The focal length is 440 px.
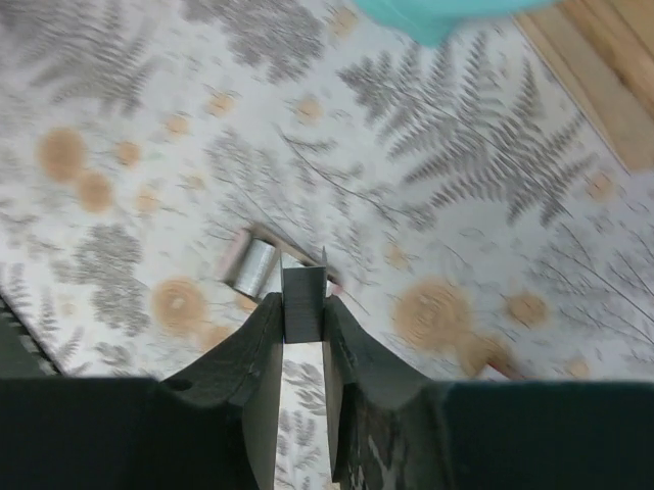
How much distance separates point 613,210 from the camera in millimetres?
257

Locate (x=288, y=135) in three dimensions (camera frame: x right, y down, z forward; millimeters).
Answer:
(-25, -72, 289)

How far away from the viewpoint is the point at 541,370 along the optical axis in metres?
0.266

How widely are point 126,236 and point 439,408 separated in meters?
0.320

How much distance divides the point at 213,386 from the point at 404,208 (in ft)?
0.725

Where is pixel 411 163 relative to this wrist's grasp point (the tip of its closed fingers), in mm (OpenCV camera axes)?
(60, -70, 127)

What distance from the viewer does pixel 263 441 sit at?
7.7cm

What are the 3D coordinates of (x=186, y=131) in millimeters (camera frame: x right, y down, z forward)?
(-97, -79, 302)

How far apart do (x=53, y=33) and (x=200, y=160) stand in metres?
0.155

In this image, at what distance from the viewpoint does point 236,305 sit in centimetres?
29.9

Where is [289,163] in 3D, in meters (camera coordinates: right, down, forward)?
(-0.025, -0.053, 0.290)

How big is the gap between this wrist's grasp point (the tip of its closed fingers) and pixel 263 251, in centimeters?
14.9

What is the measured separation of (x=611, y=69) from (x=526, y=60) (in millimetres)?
61

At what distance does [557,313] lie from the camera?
264mm

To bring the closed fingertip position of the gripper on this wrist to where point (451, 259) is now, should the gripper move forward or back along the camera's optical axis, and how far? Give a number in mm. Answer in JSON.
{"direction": "forward", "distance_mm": 125}

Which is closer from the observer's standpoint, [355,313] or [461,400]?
[461,400]

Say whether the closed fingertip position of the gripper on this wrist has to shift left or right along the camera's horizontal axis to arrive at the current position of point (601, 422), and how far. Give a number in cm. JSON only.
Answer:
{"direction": "right", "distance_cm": 2.8}

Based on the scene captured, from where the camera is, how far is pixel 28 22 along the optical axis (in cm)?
32.1

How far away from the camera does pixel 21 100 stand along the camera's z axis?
32.5 centimetres

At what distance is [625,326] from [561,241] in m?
0.059

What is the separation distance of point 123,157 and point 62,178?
5.3cm

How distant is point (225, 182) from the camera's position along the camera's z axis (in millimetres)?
298

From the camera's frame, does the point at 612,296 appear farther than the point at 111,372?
No

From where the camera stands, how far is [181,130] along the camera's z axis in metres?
0.302

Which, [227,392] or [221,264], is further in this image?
[221,264]

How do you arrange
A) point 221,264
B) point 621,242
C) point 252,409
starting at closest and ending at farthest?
point 252,409, point 621,242, point 221,264

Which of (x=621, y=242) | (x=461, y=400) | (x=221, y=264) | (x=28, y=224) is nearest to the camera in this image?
(x=461, y=400)
